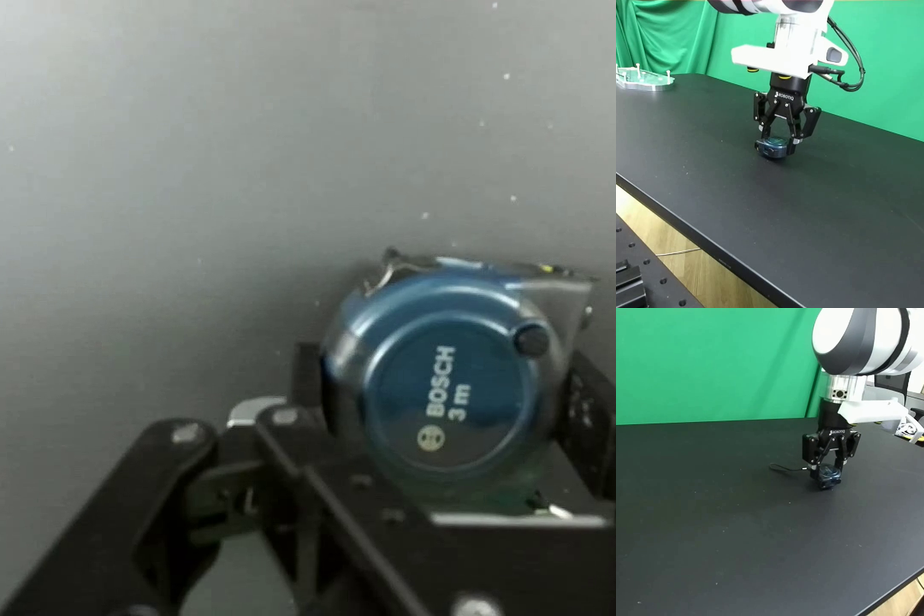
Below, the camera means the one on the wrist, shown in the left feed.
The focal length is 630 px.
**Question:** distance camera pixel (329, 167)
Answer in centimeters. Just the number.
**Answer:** 17.1

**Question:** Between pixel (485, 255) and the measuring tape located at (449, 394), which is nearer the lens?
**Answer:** measuring tape located at (449, 394)

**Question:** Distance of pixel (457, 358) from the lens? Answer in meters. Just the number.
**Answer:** 0.143

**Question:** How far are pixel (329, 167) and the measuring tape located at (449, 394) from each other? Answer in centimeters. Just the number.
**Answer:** 7.0

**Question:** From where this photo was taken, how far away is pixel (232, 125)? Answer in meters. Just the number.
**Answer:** 0.170

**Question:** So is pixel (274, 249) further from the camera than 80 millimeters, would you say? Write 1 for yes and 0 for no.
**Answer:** 1

